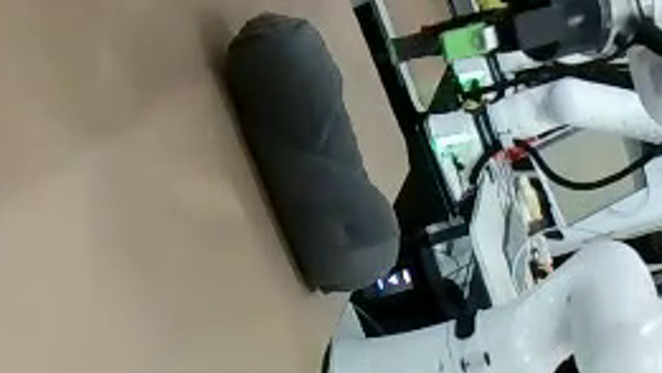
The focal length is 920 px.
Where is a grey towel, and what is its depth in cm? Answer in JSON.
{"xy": [308, 148], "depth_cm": 64.5}
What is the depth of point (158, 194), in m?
0.513
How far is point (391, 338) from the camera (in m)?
1.105
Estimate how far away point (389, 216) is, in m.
0.683
